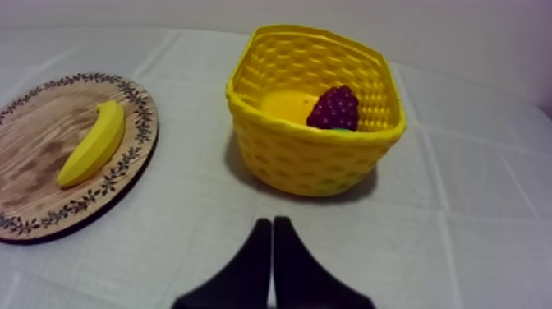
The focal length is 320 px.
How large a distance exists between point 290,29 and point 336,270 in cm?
30.8

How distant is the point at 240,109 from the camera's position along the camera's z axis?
269 millimetres

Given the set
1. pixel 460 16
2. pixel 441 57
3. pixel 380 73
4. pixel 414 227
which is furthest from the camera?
pixel 441 57

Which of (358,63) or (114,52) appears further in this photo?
(114,52)

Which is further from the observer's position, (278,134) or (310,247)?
(310,247)

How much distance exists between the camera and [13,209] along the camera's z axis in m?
0.256

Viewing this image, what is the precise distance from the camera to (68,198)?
11.07 inches

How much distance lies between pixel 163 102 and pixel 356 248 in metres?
0.317

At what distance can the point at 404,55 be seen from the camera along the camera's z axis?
2.038 ft

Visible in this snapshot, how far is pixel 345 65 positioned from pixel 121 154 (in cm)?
31.8

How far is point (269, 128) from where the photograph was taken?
0.266 meters

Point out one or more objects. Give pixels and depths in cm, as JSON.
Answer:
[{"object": "basket", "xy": [312, 164], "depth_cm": 28.6}]

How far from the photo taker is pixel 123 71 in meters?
0.468

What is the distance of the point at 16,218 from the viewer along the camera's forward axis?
24.9cm

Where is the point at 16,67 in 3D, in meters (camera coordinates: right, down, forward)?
(-0.532, -0.174, 0.447)

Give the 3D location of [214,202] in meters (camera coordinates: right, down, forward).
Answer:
(-0.072, 0.048, 0.319)

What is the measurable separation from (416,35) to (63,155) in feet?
2.147

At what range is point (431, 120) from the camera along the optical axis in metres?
0.489
